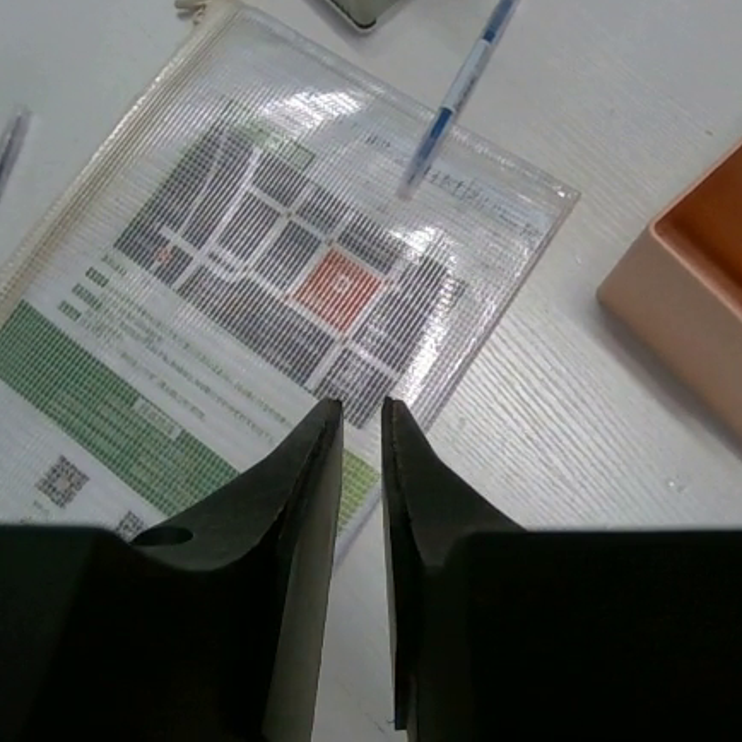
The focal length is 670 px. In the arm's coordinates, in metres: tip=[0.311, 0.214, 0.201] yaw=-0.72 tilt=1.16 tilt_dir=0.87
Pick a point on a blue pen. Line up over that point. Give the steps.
Blue pen: pixel (479, 57)
Going straight down, the gripper lands at: (396, 478)
Gap right in the picture ~ 0.045 m
Gap up in the picture ~ 0.226 m
Picture right, in the arm's axes = (cos(yaw), sin(yaw)) = (cos(-0.72), sin(-0.72)) = (0.752, -0.659)
Picture up, in the arm's axes = (-sin(yaw), cos(yaw)) = (0.659, 0.752)
Move = gap right * picture right + gap up * picture up = 0.045 * (0.752, -0.659) + 0.226 * (0.659, 0.752) = (0.183, 0.140) m
New position = tip + move = (0.311, 0.214) + (0.183, 0.140) = (0.494, 0.354) m
Distance to move = sqrt(0.183**2 + 0.140**2) = 0.230 m
Lined up before the move (within 0.02 m)? 0.230 >= 0.02, so no
